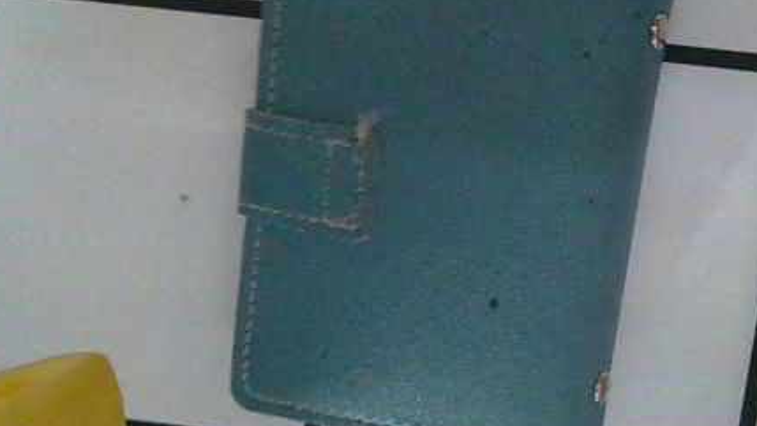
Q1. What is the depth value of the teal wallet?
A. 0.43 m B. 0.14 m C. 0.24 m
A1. B

